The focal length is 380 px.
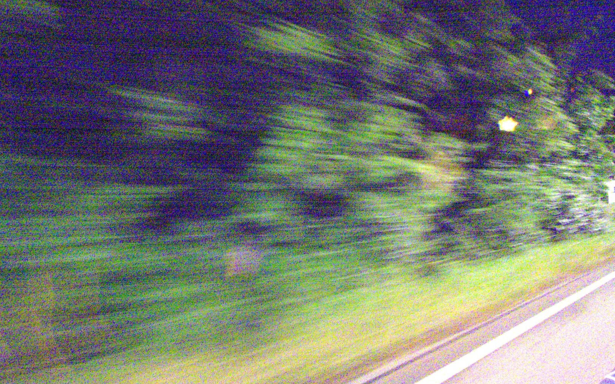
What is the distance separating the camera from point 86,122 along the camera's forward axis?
5015 mm

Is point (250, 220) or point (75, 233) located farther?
point (250, 220)

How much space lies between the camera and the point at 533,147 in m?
9.88

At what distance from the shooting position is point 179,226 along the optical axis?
442 centimetres

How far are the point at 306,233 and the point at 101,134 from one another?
3040mm

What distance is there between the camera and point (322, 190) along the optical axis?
4.97 metres

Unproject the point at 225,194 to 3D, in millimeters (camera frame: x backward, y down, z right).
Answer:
(-4808, 26, -1035)

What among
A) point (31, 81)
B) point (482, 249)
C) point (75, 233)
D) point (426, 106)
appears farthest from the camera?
point (426, 106)

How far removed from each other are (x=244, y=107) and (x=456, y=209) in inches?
194

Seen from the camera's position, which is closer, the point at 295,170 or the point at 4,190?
the point at 4,190

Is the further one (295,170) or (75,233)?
(295,170)

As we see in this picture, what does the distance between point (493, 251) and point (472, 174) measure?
1917 mm

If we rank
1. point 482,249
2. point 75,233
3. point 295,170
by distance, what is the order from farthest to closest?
point 482,249 → point 295,170 → point 75,233

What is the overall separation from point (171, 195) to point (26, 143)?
1.66 meters

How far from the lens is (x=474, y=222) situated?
7.03 metres

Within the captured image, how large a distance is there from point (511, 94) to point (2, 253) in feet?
33.4

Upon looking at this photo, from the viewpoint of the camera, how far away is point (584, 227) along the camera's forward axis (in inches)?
382

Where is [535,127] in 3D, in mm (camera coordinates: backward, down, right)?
(-10606, -1748, 6443)

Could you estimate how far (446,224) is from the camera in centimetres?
705

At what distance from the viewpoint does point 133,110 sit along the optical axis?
13.8ft

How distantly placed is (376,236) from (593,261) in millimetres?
5086

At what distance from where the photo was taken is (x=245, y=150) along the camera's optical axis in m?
5.70

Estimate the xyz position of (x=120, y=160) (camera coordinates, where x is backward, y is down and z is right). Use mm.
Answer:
(-4313, -340, -2114)
